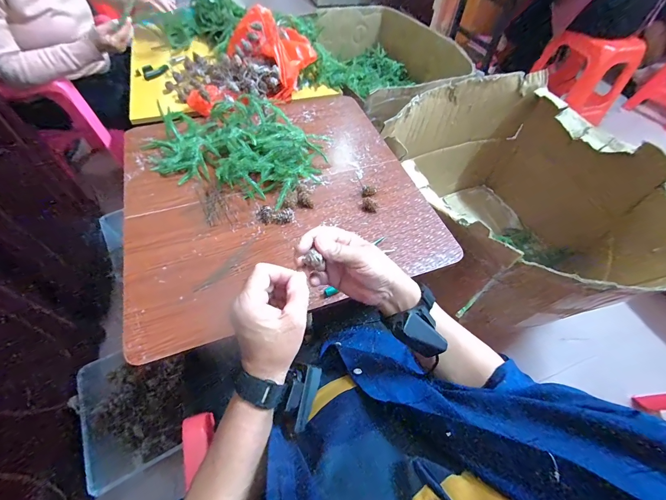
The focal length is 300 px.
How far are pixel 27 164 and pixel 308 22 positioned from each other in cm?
94.3

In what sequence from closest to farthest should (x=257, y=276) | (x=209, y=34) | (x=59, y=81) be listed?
1. (x=257, y=276)
2. (x=59, y=81)
3. (x=209, y=34)

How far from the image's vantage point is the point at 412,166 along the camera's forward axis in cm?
75.7

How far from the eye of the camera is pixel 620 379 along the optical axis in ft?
3.590

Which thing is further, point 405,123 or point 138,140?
point 405,123

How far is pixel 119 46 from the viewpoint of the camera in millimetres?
824

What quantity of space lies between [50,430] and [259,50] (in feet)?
3.312

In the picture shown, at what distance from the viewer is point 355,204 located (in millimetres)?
613

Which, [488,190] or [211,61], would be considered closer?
[211,61]

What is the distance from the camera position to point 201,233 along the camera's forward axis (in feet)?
1.805

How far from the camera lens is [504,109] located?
1.117m

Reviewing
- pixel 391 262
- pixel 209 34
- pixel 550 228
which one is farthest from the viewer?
pixel 550 228

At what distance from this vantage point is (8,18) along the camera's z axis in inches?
29.74

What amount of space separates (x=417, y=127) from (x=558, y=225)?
2.612 ft

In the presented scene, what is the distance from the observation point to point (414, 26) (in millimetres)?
1205

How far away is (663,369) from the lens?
102.4 cm

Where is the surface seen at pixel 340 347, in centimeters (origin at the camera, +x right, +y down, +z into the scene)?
(1.1, 15.0, 46.0)

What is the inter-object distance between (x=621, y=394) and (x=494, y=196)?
0.871 metres

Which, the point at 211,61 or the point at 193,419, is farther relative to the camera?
the point at 211,61

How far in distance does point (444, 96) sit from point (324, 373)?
0.904 meters

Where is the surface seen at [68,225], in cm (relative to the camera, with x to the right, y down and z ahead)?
(-70.2, -6.4, 79.3)

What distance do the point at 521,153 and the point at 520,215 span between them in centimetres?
32.6

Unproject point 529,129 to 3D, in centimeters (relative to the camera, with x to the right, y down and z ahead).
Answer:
(75.2, -46.3, 114.7)
